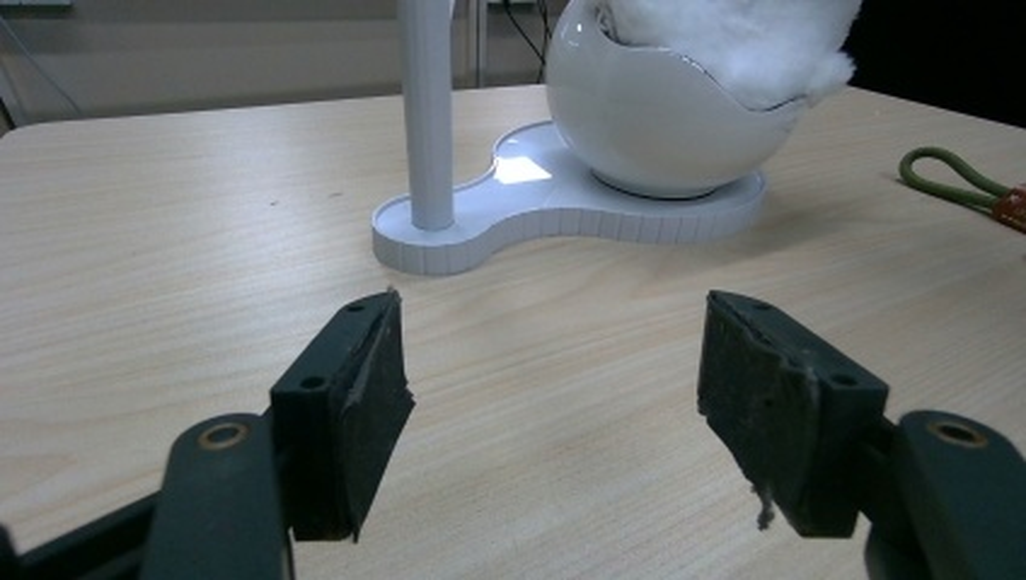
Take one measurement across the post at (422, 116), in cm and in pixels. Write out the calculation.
Real span ≈ 1.9 cm
Edge pixels: (405, 116), (451, 116)
Span in pixels = 451 − 405 = 46 px
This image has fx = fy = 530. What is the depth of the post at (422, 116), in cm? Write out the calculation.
Distance = focal length × real span ÷ span in pixels = 530 × 1.9 ÷ 46 = 21.9 cm
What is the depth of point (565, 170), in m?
0.306
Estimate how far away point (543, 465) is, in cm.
15.0
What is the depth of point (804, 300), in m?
0.230
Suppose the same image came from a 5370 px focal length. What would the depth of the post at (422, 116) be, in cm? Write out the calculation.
Distance = focal length × real span ÷ span in pixels = 5370 × 1.9 ÷ 46 = 221.8 cm
